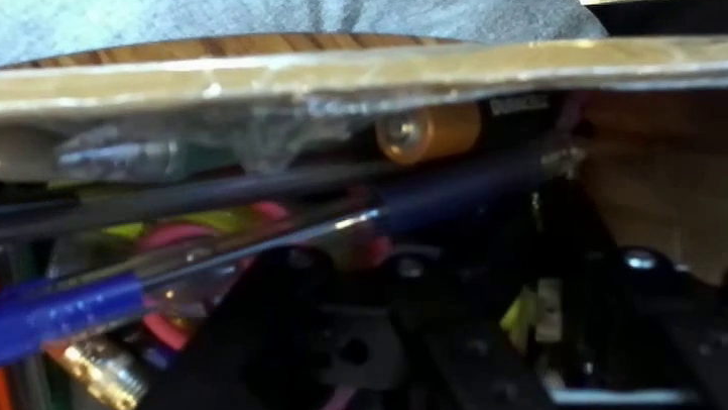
the depth at the spot at pixel x=192, y=394? A rough figure will do.
Answer: The depth of the spot at pixel x=192, y=394 is 10 cm.
Find the depth of the spot at pixel x=412, y=182. A rough figure will do.
Answer: By my estimate, the spot at pixel x=412, y=182 is 13 cm from the camera.
In this image, which is closer: the spot at pixel x=14, y=17 or the spot at pixel x=36, y=318?
Answer: Comparing how far the spot at pixel x=14, y=17 and the spot at pixel x=36, y=318 are from the camera, the nearer is the spot at pixel x=36, y=318.
